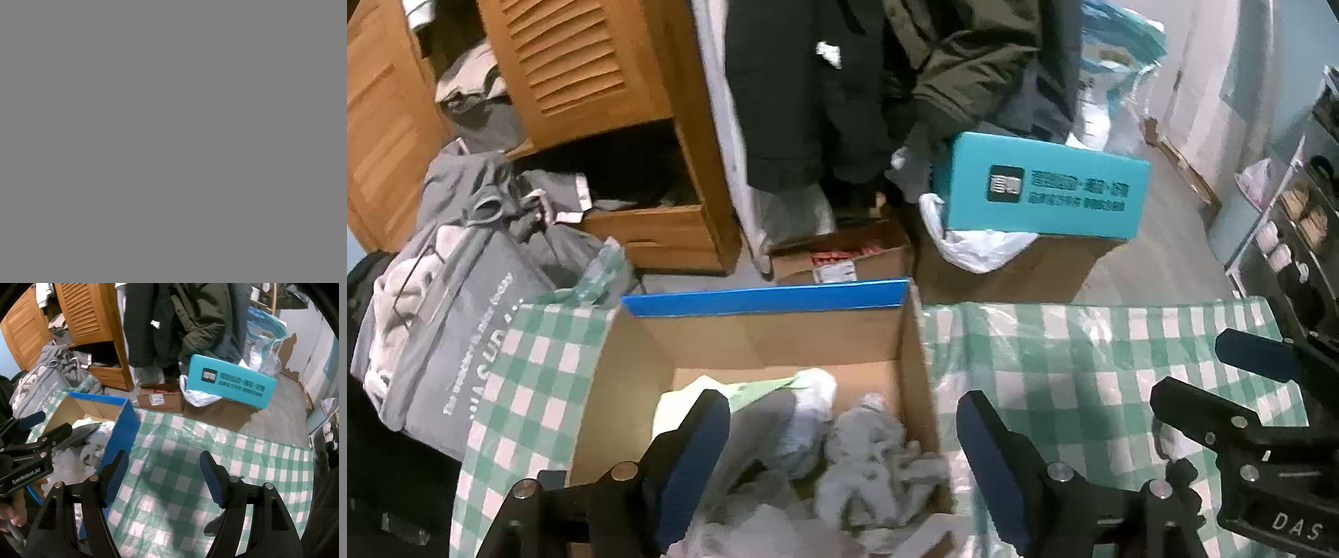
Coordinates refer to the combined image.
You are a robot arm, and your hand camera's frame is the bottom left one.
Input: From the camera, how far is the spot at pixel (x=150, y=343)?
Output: About 47.5 centimeters from the camera.
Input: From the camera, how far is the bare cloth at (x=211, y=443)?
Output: About 30.6 centimeters from the camera.
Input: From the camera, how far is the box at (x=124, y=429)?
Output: About 26.8 centimeters from the camera.
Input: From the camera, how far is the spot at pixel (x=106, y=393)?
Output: About 97.4 centimeters from the camera.
